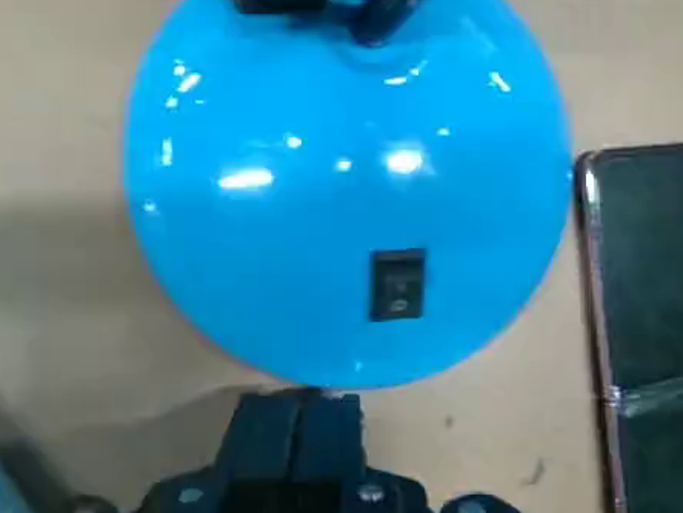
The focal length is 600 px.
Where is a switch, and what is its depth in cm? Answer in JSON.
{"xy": [396, 285], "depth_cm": 15.7}
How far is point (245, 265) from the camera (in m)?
0.173
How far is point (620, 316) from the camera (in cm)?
20.0
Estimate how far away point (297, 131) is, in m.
0.175
